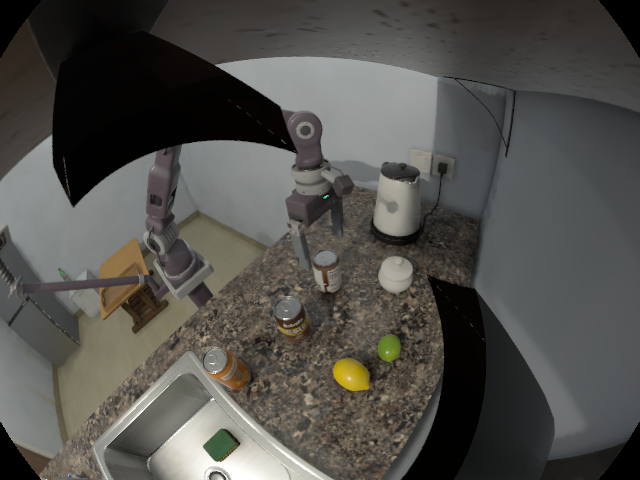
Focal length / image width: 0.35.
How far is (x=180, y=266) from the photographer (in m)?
0.541

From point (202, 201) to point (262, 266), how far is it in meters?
2.366

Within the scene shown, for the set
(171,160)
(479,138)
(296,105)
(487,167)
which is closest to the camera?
(171,160)

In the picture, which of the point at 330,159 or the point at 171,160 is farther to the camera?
the point at 330,159

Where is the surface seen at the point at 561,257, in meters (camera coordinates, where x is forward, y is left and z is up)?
(0.108, -0.207, -0.015)

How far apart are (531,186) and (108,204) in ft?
10.753

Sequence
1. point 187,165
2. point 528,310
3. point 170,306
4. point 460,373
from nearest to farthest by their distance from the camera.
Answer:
1. point 460,373
2. point 528,310
3. point 170,306
4. point 187,165

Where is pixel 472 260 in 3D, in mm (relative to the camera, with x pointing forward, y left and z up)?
(570, -470, -63)

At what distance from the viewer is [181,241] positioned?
0.566 m

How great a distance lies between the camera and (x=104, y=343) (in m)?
1.330

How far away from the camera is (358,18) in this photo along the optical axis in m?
0.051

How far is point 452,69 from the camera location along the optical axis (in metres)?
0.206

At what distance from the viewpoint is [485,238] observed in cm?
53.4

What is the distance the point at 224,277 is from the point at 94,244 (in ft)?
6.279

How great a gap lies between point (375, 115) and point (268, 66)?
0.624 meters

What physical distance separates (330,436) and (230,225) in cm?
236.4

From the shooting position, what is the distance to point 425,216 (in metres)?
0.756

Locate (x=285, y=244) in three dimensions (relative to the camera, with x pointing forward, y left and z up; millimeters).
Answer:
(744, 117, -15)

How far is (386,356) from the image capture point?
1.255ft

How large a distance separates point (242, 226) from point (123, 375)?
190.4 cm

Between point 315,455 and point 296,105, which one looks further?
point 296,105

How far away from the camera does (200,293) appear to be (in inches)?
30.25

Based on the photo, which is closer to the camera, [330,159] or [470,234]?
[470,234]
